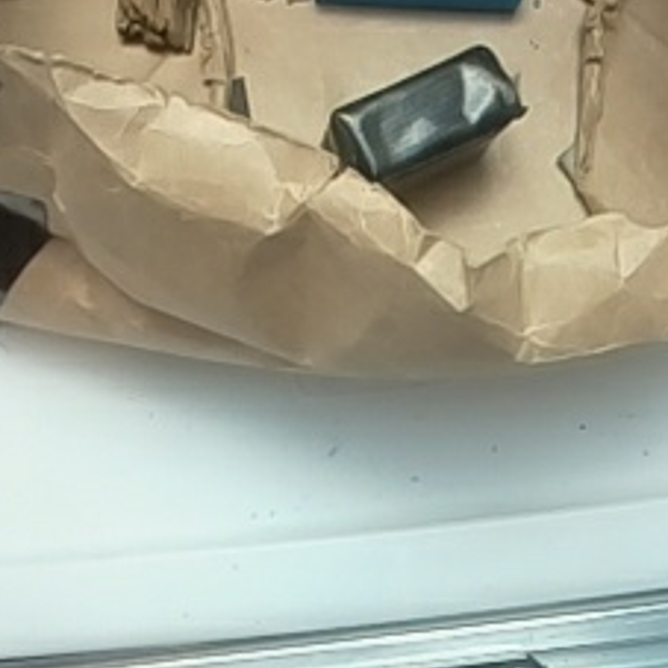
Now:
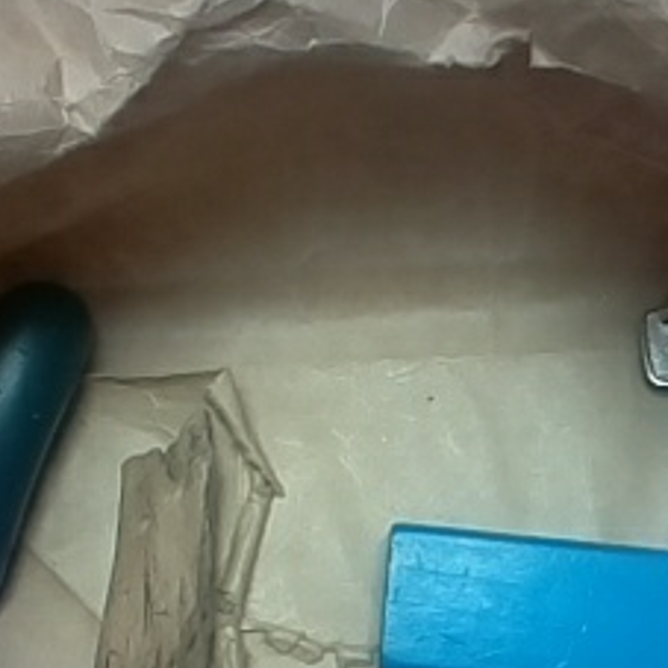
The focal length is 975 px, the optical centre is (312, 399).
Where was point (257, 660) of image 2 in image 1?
out of view
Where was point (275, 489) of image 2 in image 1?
out of view
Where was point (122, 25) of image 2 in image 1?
out of view
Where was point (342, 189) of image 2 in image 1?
out of view
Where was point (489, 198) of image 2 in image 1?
out of view
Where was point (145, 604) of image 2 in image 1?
out of view
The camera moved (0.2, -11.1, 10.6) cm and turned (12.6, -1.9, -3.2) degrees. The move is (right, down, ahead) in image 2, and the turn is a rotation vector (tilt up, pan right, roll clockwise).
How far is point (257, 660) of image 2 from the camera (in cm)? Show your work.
In image 1: out of view, so can't triangulate
Depth ~ 20.5 cm
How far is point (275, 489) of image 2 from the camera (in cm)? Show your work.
In image 1: out of view, so can't triangulate
Depth ~ 21.4 cm
